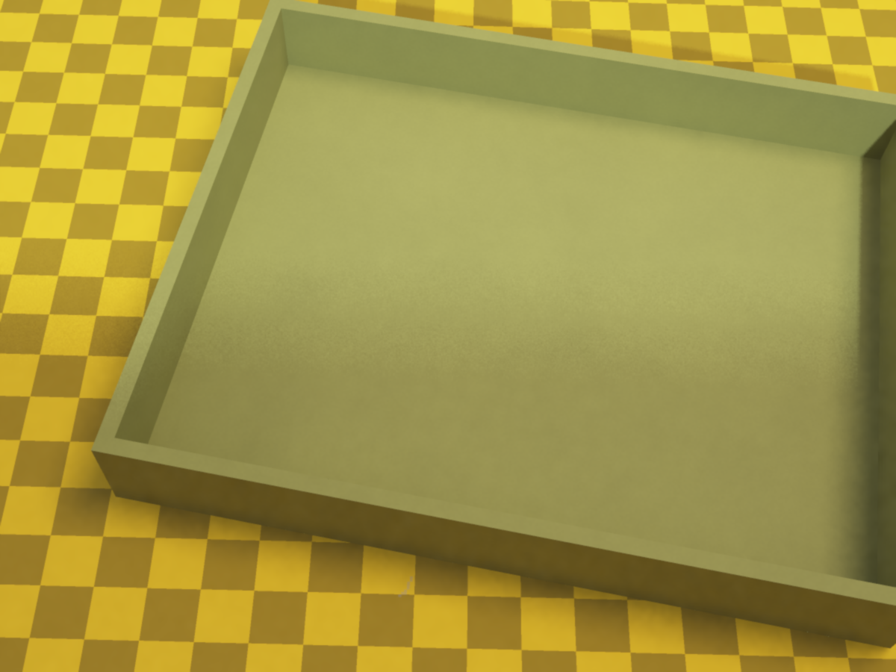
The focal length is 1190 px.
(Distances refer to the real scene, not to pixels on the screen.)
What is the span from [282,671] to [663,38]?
0.745 ft

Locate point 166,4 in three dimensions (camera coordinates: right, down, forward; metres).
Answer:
(-0.090, -0.106, 0.379)

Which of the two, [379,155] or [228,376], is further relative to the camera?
[379,155]

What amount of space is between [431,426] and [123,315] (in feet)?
0.294

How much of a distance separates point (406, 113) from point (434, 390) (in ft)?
0.311

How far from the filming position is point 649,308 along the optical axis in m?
0.318

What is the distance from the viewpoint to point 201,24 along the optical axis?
375 millimetres

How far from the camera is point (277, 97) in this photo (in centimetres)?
35.5

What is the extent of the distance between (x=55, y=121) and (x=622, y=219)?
0.556ft

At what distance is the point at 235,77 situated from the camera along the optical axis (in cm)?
36.3

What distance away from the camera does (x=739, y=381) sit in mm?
307

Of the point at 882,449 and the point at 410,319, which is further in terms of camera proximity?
the point at 410,319

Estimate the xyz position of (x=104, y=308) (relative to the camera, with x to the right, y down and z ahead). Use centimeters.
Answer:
(-9.2, -0.8, 31.8)

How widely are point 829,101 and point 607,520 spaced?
0.137 metres

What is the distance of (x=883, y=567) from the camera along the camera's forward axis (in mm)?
276

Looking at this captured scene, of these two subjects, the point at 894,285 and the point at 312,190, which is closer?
the point at 894,285

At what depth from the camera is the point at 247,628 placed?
0.896 feet

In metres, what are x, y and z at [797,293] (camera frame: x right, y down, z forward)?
(0.095, -0.011, 0.321)

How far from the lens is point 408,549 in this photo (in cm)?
28.1

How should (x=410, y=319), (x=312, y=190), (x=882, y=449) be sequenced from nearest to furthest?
1. (x=882, y=449)
2. (x=410, y=319)
3. (x=312, y=190)

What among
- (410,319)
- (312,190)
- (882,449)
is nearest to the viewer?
(882,449)

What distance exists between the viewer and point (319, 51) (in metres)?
0.355
